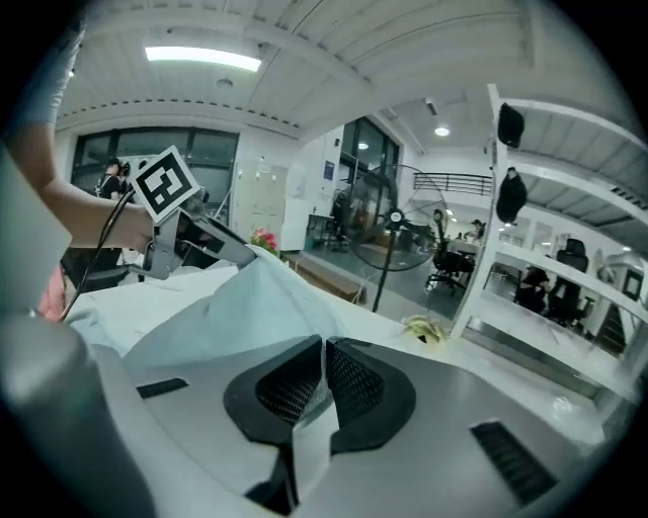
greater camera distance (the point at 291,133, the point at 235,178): the point at 291,133
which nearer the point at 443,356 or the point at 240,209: the point at 443,356
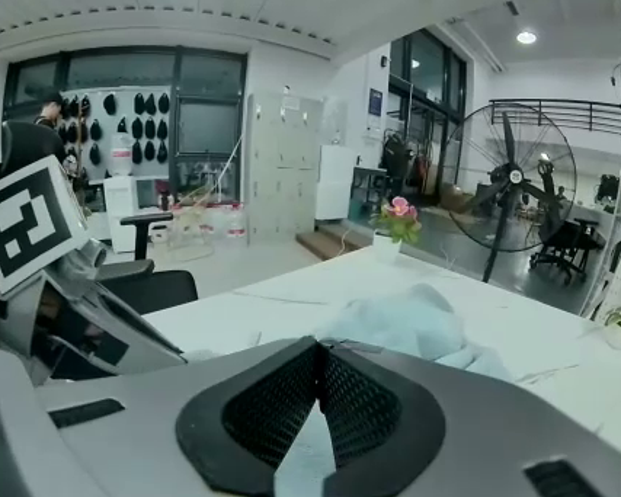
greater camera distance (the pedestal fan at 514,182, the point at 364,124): the point at 364,124
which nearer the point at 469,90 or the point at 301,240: the point at 301,240
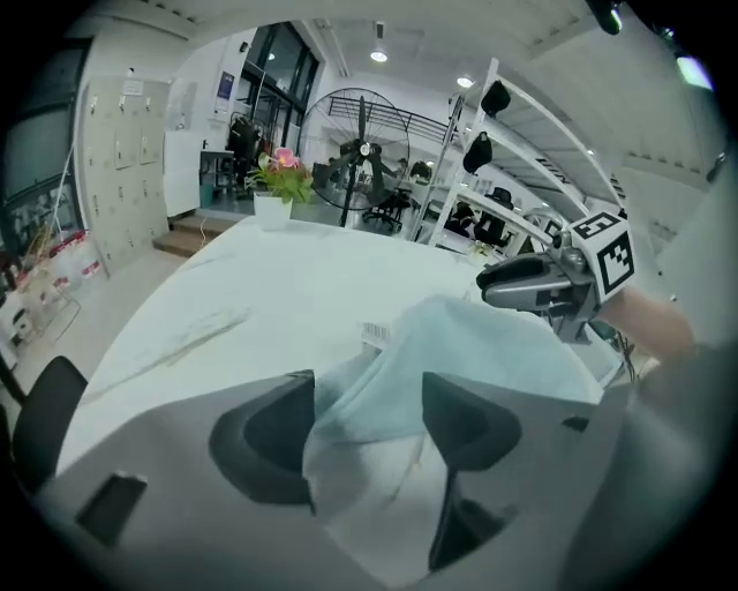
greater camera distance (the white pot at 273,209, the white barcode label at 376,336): the white pot
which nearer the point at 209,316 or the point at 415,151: the point at 209,316
